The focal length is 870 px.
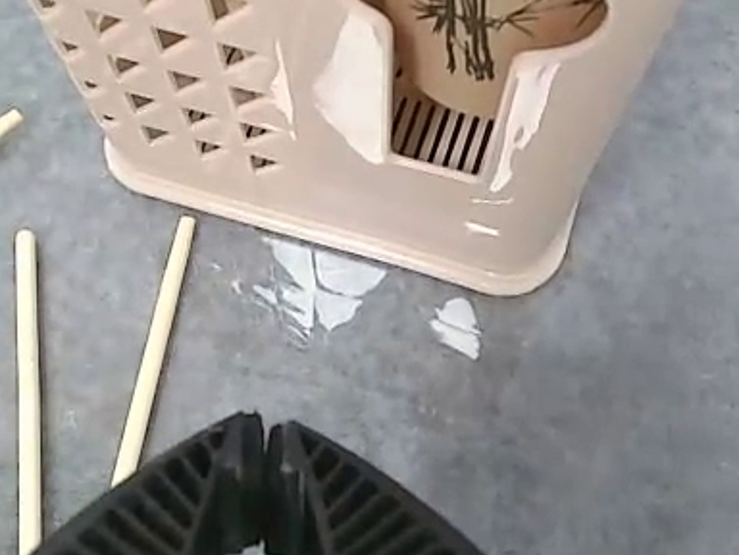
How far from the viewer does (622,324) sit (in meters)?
0.252

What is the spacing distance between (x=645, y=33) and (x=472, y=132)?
2.13 inches

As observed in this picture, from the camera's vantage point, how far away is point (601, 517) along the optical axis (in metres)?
0.231

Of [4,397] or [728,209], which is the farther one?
[728,209]

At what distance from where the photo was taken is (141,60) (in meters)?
0.202

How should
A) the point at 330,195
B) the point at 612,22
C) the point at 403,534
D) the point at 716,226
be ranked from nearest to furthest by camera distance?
1. the point at 403,534
2. the point at 612,22
3. the point at 330,195
4. the point at 716,226

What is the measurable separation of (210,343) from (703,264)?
146 mm

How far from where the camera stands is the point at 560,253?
255 millimetres

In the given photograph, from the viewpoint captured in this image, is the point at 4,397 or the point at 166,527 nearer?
the point at 166,527

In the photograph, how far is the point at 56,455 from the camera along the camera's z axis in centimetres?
23.7

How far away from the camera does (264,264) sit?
259 mm

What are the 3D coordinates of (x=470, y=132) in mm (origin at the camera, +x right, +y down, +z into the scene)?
(23, -33, 197)

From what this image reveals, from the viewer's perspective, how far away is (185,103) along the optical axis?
213 millimetres

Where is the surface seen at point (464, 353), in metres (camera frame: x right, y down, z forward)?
(0.027, 0.022, 0.248)

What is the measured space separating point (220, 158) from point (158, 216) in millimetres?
40

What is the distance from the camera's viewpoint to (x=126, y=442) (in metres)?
0.234

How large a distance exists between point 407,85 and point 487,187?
3.3cm

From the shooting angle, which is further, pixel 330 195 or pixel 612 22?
pixel 330 195

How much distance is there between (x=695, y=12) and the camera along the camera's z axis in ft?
0.965

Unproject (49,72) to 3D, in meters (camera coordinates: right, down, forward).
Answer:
(-0.106, -0.068, 0.286)

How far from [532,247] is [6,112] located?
0.559ft

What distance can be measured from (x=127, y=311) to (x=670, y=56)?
0.190 m

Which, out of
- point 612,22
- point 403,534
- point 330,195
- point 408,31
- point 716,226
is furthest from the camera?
point 716,226
